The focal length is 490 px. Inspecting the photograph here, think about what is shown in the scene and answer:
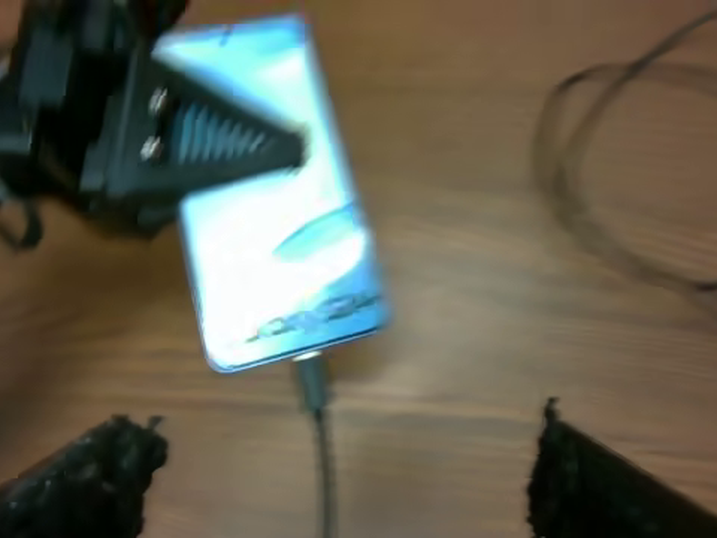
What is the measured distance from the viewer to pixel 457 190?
390 millimetres

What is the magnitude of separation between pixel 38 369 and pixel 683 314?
496 millimetres

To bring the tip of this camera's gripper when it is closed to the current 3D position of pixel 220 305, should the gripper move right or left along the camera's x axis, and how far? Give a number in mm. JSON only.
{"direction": "left", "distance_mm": 54}

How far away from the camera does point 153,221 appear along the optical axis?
0.695 feet

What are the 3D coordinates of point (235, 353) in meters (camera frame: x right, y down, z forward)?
(-0.050, 0.034, 0.194)

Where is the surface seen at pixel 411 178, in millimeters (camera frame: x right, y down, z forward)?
(43, -73, 395)

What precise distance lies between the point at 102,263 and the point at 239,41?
0.27m

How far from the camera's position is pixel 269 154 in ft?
0.66

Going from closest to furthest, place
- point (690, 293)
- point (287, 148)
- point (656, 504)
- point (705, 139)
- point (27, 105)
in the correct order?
point (656, 504), point (27, 105), point (287, 148), point (690, 293), point (705, 139)

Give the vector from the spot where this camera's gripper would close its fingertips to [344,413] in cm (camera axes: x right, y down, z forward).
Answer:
(-0.8, 7.1, 26.2)

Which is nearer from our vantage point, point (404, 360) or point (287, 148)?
point (287, 148)

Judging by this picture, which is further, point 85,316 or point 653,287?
point 85,316

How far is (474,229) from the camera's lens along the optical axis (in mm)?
381

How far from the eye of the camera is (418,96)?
0.41 meters

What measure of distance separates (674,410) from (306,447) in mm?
261

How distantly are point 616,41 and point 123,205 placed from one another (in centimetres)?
41.7

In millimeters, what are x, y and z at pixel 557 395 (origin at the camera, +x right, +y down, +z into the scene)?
(143, 90, 349)

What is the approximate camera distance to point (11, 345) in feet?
1.27

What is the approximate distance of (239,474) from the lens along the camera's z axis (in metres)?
0.35

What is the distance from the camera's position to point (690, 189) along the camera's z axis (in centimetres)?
37.6

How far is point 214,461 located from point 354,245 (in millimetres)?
236

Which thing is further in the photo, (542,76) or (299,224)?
(542,76)

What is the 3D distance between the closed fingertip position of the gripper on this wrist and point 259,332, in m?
0.11

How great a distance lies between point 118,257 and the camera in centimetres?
39.7

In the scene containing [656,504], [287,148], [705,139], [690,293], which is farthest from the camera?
[705,139]

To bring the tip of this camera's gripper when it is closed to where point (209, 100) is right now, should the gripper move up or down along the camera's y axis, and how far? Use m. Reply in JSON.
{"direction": "up", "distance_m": 0.102}

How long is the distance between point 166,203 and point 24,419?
0.948 feet
